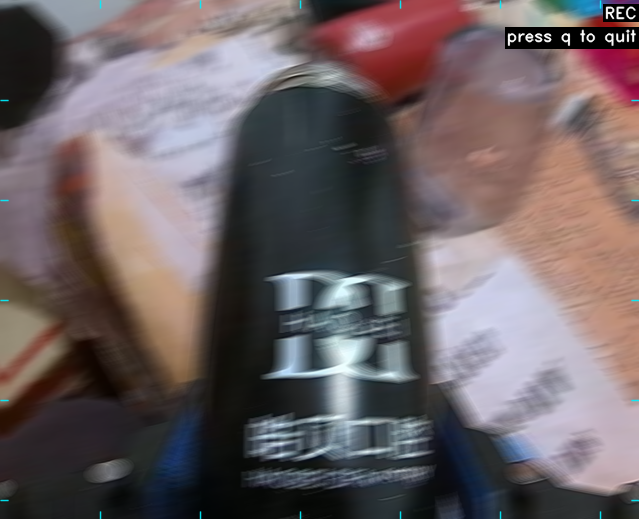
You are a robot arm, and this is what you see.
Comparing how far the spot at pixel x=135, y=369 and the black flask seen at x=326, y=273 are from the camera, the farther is the spot at pixel x=135, y=369.
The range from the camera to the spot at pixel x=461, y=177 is 19.0 centimetres.
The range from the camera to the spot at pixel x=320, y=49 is 21.0 centimetres.
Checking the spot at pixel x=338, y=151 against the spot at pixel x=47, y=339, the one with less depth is the spot at pixel x=338, y=151.
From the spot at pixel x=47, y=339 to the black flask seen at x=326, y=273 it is 48.8 centimetres.
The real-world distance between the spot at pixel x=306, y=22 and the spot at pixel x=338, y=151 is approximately 26.6 centimetres.
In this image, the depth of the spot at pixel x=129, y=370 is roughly 34.7 centimetres.
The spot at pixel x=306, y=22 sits 30.6 centimetres from the camera.
